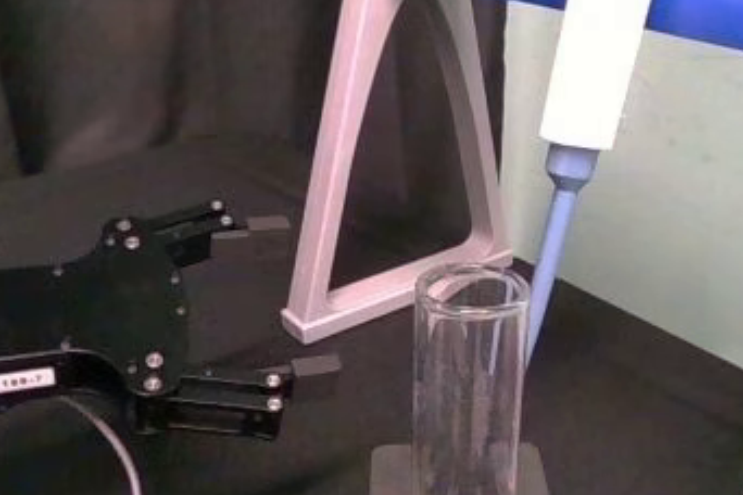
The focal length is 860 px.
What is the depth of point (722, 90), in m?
0.760
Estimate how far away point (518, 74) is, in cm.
93.3
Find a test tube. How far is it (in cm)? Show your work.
Location: (489, 357)
Edge pixels: (414, 453), (516, 456)
Size in the image = sqrt((516 - 414)^2 + (456 - 453)^2) = 102 px
Real size: about 1.7 cm
Distance = focal length * real size / size in the image = 860 * 1.7 / 102 = 14.3 cm
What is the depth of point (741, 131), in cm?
75.9
